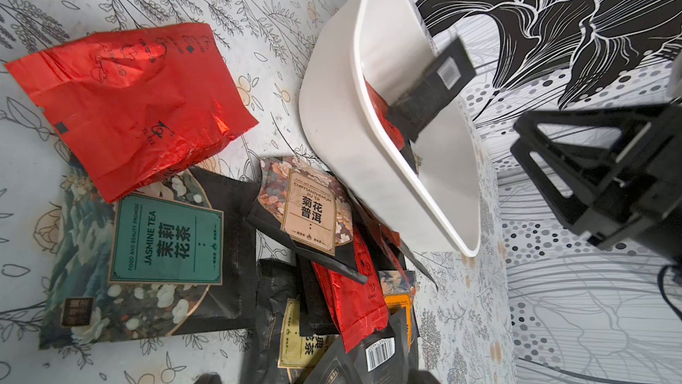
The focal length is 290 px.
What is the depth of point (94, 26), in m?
0.13
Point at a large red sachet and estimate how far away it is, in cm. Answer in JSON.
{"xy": [133, 102], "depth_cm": 12.0}
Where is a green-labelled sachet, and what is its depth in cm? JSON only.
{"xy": [164, 246], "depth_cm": 13.2}
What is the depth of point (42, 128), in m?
0.11
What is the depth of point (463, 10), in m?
0.51
